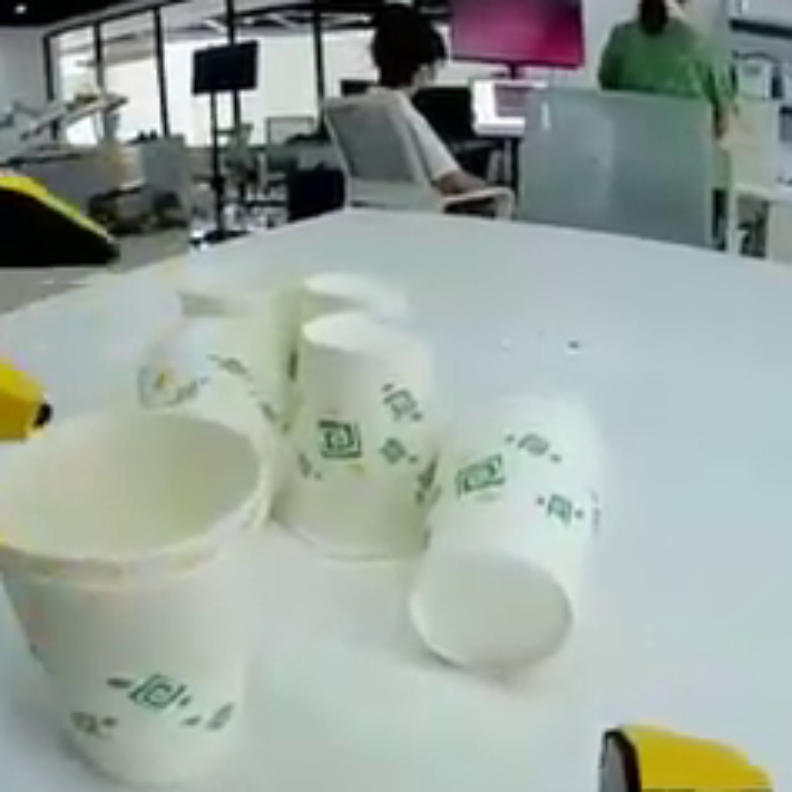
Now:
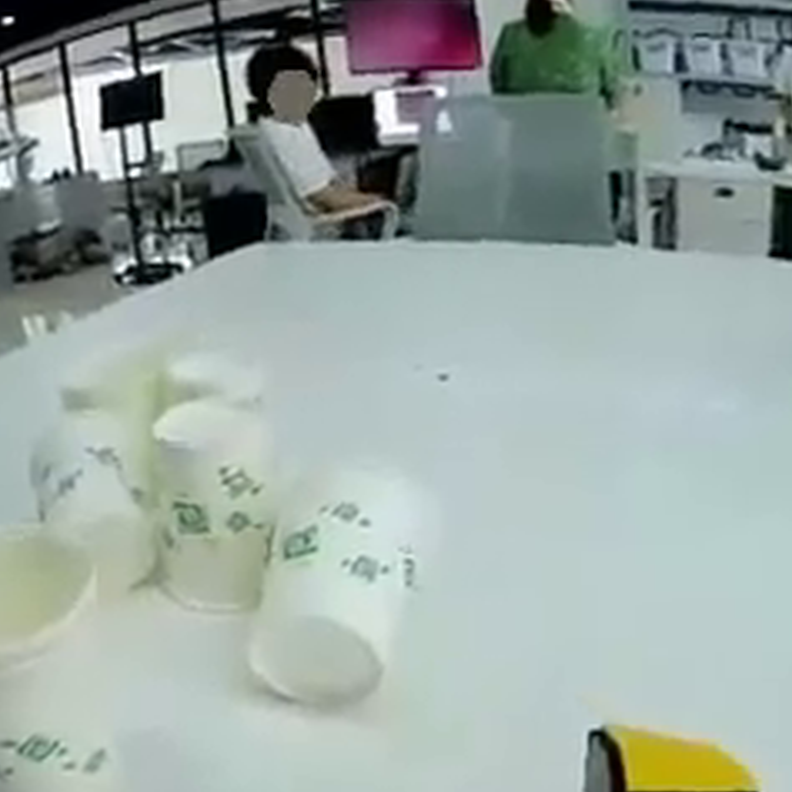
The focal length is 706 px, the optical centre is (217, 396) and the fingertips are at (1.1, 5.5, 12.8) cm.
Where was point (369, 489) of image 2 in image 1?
[558, 424]
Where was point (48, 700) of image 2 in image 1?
[174, 633]
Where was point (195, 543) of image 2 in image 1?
[341, 470]
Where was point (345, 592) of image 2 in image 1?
[538, 533]
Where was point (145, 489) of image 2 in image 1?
[277, 408]
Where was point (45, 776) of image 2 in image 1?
[160, 730]
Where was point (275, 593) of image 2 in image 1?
[448, 531]
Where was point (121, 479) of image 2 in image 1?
[252, 393]
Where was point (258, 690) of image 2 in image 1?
[413, 648]
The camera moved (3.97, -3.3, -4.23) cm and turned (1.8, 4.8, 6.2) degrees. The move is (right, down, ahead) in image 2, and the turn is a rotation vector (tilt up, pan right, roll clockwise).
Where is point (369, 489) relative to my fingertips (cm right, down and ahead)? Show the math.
Match in image 1: (558, 424)
Lens distortion: too large to triangulate
Estimated depth ≈ 28.2 cm
Right of the camera ≈ 6.2 cm
Down from the camera ≈ 3.8 cm
From the fingertips = (right, down, depth) - fingertips = (6.2, 3.8, 28.2) - (1.1, 5.5, 12.8) = (5.1, -1.7, 15.4) cm
Between the fingers? no
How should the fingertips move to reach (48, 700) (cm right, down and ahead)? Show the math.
Match in image 1: (174, 633)
Lens distortion: too large to triangulate
Estimated depth ≈ 19.4 cm
Right of the camera ≈ -5.1 cm
Down from the camera ≈ 9.1 cm
From the fingertips = (right, down, depth) - fingertips = (-5.1, 9.1, 19.4) - (1.1, 5.5, 12.8) = (-6.2, 3.6, 6.6) cm
Between the fingers? no
